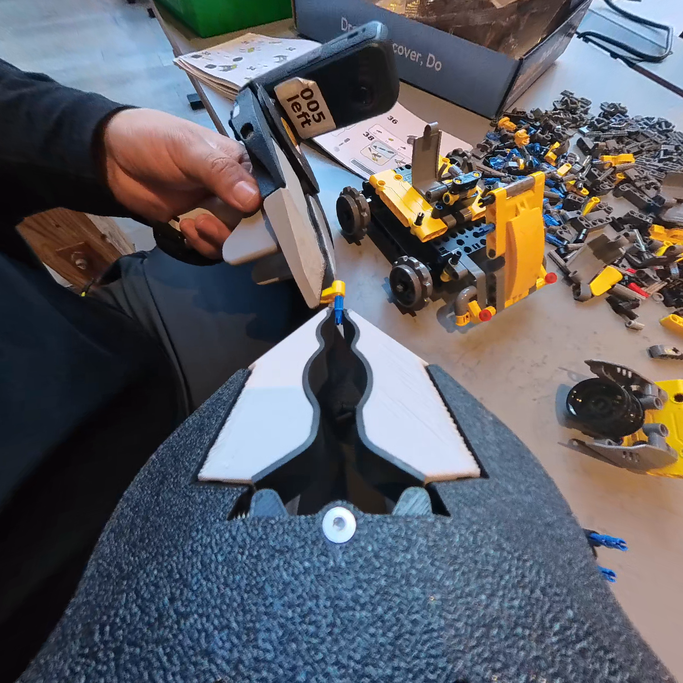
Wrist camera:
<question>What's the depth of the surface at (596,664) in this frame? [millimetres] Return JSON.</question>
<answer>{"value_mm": 38}</answer>
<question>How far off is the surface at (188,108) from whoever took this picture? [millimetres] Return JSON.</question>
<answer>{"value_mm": 1563}</answer>
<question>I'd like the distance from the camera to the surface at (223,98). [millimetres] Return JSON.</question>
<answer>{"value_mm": 336}</answer>
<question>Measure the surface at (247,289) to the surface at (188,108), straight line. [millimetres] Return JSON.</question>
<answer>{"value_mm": 1869}</answer>
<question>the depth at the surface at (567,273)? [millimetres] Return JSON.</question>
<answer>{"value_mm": 240}</answer>
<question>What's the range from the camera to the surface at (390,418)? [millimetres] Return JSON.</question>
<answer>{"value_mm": 78}</answer>
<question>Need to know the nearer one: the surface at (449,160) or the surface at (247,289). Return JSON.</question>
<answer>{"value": "surface at (449,160)"}</answer>
